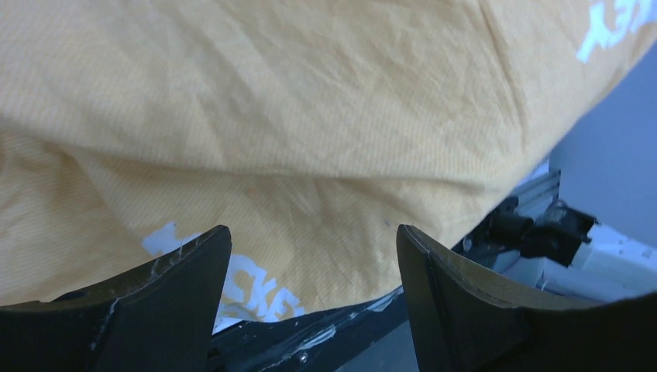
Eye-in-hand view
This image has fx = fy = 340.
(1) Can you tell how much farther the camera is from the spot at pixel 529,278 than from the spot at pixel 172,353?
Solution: 69.0 cm
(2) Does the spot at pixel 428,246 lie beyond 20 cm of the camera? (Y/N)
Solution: N
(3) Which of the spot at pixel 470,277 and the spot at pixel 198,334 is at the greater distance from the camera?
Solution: the spot at pixel 198,334
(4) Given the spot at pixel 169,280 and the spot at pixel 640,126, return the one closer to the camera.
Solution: the spot at pixel 169,280
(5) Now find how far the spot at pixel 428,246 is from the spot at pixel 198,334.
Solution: 8.2 cm
